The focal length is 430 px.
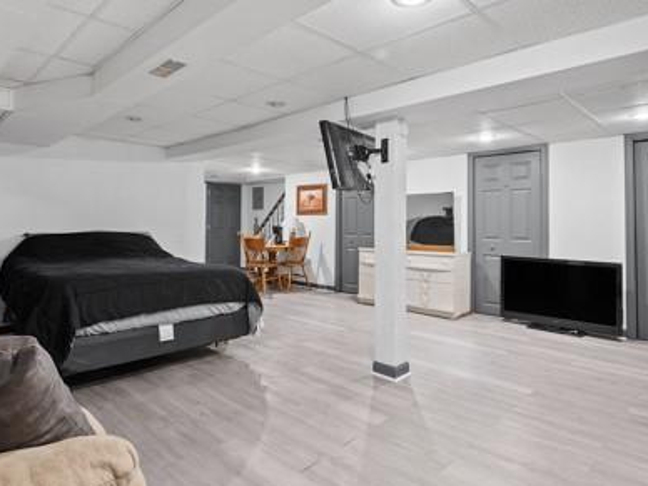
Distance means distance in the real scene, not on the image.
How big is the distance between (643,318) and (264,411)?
14.0 feet

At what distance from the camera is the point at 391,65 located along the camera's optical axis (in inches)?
117

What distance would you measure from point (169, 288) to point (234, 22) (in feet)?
7.16

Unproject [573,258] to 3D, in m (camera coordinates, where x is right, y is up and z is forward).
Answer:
(2.92, -0.18, 5.30)

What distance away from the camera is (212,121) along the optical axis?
172 inches

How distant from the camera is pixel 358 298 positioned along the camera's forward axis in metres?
6.79

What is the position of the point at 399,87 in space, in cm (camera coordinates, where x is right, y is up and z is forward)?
(56, 117, 331)

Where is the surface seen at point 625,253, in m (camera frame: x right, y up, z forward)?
(3.26, -0.11, 4.93)

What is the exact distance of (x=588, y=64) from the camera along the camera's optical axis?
2538mm

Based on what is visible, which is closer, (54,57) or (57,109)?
(54,57)

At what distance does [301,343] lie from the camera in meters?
4.34

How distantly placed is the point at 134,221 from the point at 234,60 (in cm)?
353

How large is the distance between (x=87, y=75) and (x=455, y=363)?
3737mm

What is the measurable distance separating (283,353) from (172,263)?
58.3 inches

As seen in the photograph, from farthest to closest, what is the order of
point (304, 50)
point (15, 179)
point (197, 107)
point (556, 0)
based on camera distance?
point (15, 179), point (197, 107), point (304, 50), point (556, 0)

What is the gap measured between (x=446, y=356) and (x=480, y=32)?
2709 millimetres

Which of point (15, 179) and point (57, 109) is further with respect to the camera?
point (15, 179)

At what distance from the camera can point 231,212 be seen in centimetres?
1019

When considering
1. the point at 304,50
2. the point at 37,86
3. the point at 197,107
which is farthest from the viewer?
the point at 197,107

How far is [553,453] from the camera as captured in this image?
236cm

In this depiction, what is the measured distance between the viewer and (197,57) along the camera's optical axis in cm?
238

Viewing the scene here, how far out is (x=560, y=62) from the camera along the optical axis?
262cm

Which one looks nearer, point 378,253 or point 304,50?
point 304,50
